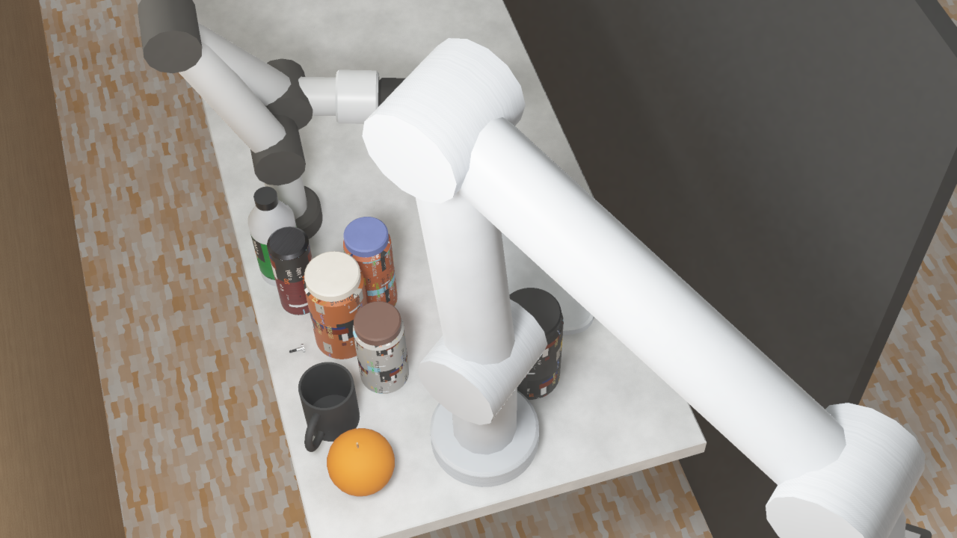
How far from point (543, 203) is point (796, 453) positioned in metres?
0.310

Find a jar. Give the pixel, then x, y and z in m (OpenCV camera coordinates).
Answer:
(380,347), at (-0.118, 0.096, 1.589)

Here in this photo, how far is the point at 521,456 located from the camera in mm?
1588

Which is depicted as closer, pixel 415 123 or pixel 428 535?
pixel 415 123

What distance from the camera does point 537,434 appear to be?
1.608 meters

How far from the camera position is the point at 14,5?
9.032 feet

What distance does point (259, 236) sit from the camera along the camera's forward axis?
1.693m

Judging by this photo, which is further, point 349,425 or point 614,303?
point 349,425

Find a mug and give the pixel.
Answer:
(327, 393)

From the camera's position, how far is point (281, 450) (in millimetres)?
2489

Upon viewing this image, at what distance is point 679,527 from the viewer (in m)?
2.384

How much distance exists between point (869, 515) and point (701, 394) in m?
0.173

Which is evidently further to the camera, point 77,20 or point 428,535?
point 77,20

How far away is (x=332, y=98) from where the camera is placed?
1.715m

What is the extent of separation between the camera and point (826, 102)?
148.8 centimetres

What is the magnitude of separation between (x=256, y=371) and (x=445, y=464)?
3.535 ft

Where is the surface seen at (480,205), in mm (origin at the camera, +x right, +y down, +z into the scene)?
(2, -57, 1167)

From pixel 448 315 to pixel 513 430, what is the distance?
274 millimetres

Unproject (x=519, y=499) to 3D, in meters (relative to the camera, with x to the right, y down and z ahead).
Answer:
(0.050, 0.283, 1.604)
